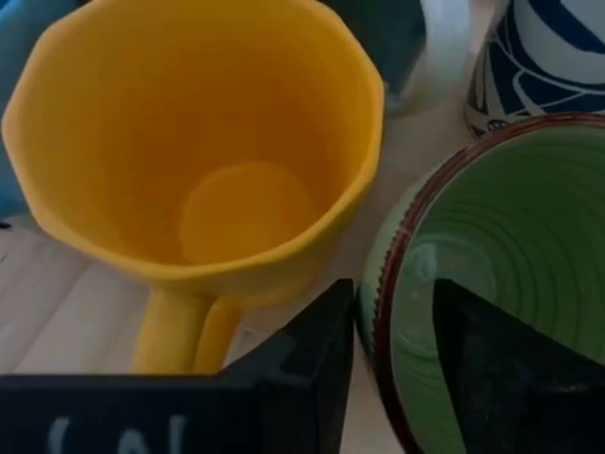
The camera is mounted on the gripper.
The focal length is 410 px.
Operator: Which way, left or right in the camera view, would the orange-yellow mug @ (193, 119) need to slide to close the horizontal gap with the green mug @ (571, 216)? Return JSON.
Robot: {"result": "right"}
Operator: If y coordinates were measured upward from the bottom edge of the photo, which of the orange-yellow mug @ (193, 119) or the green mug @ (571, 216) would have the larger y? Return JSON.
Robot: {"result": "the orange-yellow mug"}
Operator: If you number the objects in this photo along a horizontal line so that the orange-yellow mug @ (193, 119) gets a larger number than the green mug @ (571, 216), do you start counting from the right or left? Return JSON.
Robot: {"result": "right"}
